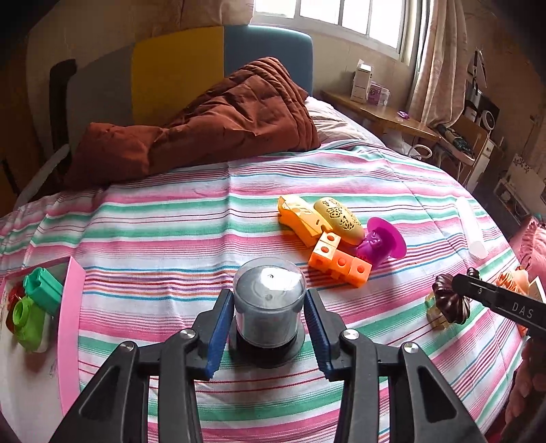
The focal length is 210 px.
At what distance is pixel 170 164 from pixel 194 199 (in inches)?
3.46

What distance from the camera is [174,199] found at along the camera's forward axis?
25.4 centimetres

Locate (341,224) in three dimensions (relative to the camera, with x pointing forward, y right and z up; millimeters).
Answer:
(214, 78, 14)

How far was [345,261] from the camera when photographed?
0.616 feet

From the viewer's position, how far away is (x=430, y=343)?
0.471 feet

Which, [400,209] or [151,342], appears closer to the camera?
[151,342]

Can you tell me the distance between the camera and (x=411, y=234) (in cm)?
24.8

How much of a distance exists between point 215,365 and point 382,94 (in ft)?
4.898

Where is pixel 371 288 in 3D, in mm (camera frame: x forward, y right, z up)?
(192, 105, -51)

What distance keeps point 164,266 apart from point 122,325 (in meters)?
0.073

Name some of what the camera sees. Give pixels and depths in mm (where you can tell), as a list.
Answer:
- pink-edged box (70, 327)
- brown quilt (222, 119): 296 mm
- clear disc spindle case (268, 307)

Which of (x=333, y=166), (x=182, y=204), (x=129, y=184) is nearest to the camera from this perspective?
(x=182, y=204)

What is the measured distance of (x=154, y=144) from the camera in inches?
10.76

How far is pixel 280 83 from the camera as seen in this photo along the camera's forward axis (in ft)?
1.220

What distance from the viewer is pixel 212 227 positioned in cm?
22.7

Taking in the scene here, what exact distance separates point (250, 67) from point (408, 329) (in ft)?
2.009

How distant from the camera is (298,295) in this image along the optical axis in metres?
0.105

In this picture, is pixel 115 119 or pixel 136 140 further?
pixel 115 119
